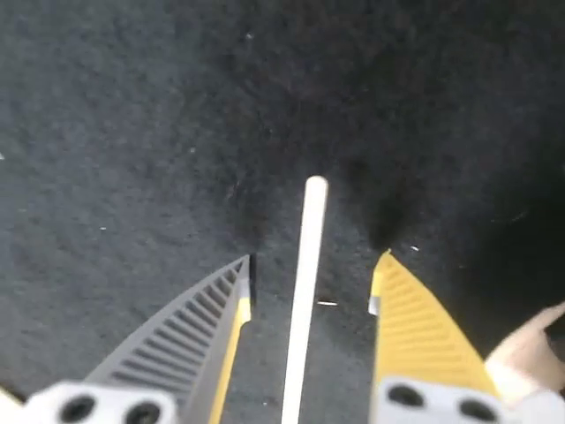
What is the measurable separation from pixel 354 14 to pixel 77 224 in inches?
4.72

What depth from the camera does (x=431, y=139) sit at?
0.120 m

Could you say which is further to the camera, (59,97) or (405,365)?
(59,97)

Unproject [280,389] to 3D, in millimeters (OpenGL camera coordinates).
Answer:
(3, -73, -161)

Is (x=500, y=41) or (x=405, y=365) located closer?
(x=405, y=365)

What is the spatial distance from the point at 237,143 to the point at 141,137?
33 millimetres

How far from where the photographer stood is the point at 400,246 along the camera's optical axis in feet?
0.434

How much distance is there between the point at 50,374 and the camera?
7.09 inches

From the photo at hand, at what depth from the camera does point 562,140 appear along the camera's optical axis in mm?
114

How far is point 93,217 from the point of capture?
0.149 meters

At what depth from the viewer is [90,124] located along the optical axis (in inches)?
5.37

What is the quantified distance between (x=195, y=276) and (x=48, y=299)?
6.6 centimetres

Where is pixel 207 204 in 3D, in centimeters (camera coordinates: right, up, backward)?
(-2.3, 0.1, -13.9)

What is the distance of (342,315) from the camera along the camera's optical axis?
0.474ft

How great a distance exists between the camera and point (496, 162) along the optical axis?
11.9cm

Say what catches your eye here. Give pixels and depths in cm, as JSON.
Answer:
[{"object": "single chopstick", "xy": [303, 301], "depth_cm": 14.5}]

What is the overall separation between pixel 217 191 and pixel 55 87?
0.064 metres

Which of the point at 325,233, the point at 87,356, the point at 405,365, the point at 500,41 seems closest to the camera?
the point at 405,365
